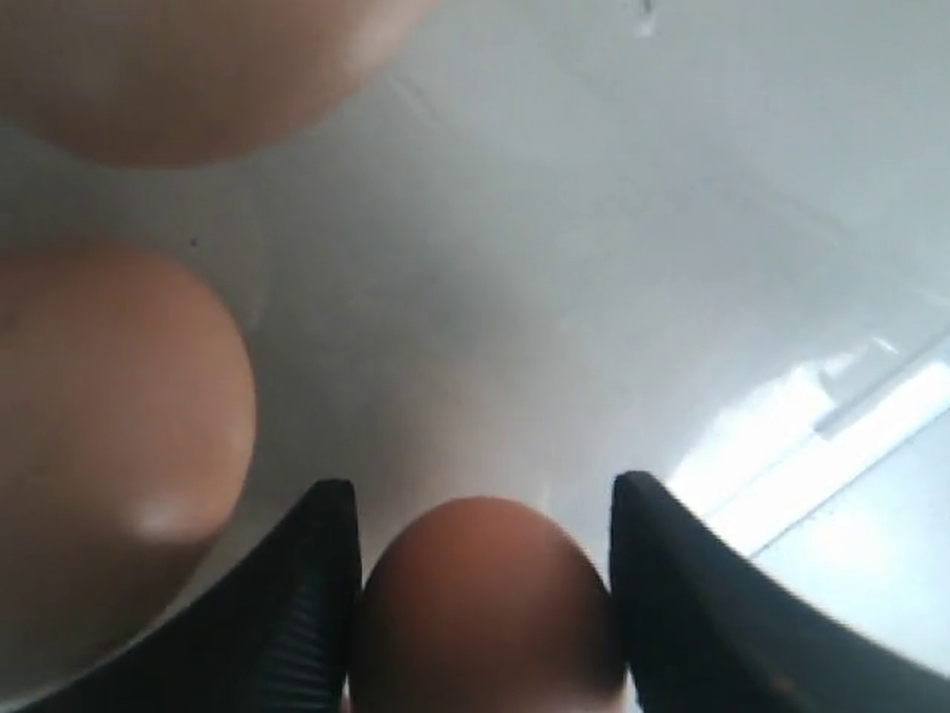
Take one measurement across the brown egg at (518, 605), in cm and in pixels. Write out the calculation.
Real size ≈ 3.6 cm
Edges: (361, 605), (610, 605)
Apparent size = 610 - 361 = 249 px
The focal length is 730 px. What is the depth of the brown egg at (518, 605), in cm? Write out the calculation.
Distance = focal length · real size / apparent size = 730 · 3.6 / 249 = 10.6 cm
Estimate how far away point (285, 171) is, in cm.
10.5
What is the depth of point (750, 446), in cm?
15.3
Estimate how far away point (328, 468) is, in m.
0.134
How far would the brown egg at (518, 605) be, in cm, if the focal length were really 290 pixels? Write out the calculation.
Distance = focal length · real size / apparent size = 290 · 3.6 / 249 = 4.2 cm
